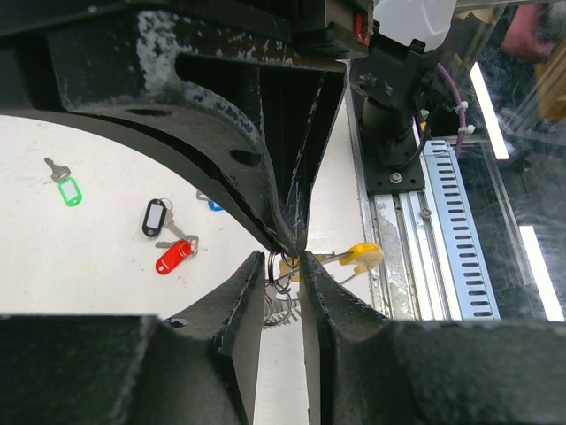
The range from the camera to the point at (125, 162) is 19 in.
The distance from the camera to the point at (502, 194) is 16 in.
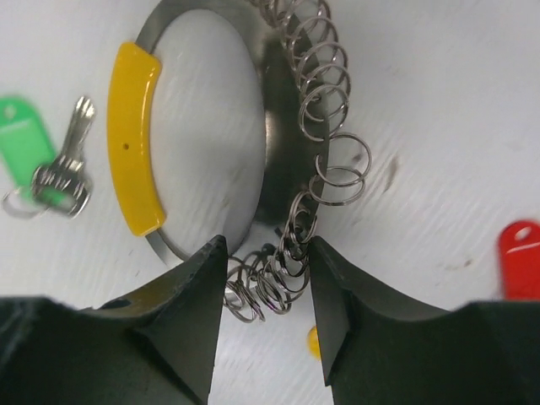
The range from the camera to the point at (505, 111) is 5 in.
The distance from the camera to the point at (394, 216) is 6 in.
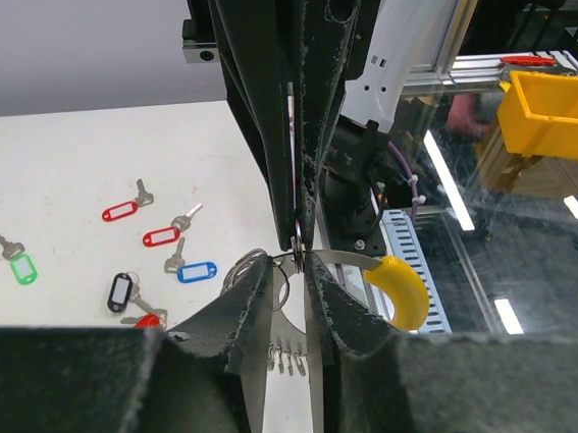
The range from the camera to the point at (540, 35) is 71 in.
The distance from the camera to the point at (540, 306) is 19 in.
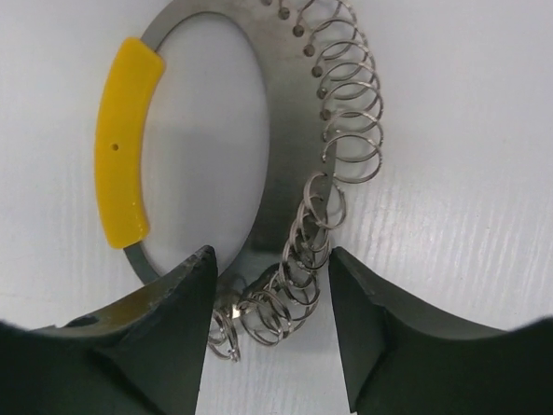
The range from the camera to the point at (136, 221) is 6 in.
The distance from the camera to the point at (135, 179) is 6 in.
